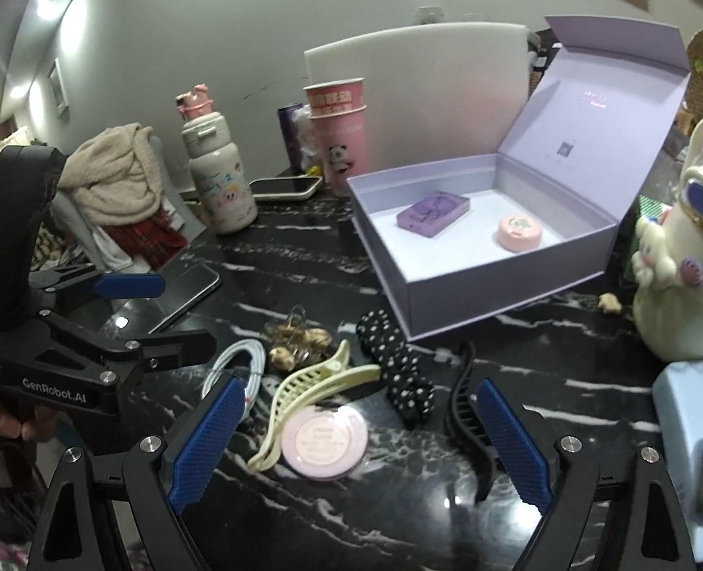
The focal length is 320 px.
Q: Give me the depth of the spot at (592, 465). Give it in cm.
A: 5.4 cm
Q: Give the depth of the spot at (118, 134) relative to the camera. Give it in cm.
A: 72.0 cm
Q: Less than 13 cm from the camera: is that where the spot at (420, 446) is? (Y/N)
A: N
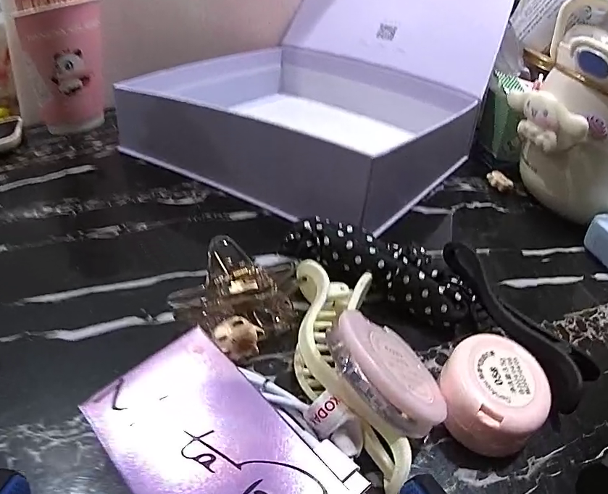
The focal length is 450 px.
Q: Give me the depth of the spot at (552, 482). Give it in cm.
A: 14.6 cm
Q: Give the depth of the spot at (348, 250) relative to the camera. Give it in cm.
A: 21.5 cm
Q: Less than 7.2 cm from the camera: is that where the spot at (394, 350) is? (Y/N)
A: N
